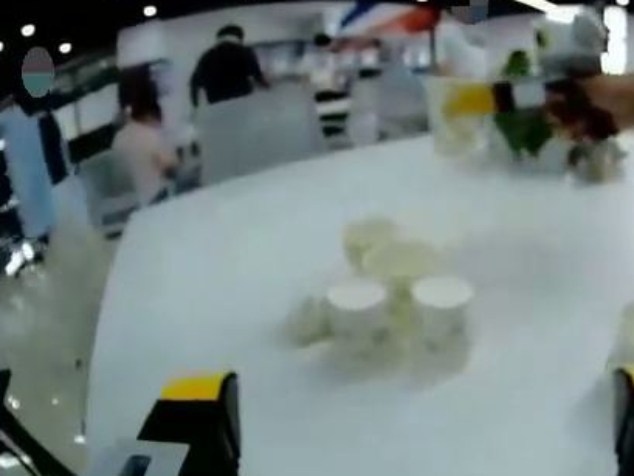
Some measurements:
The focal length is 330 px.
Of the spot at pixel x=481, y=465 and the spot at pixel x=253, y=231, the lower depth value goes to the spot at pixel x=481, y=465.
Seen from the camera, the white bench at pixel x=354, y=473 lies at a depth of 20.9cm.
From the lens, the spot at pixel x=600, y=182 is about 59.9cm away.
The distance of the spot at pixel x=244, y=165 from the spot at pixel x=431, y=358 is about 96.3cm.
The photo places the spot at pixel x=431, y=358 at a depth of 27.2cm.
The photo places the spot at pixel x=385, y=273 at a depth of 30.5cm.
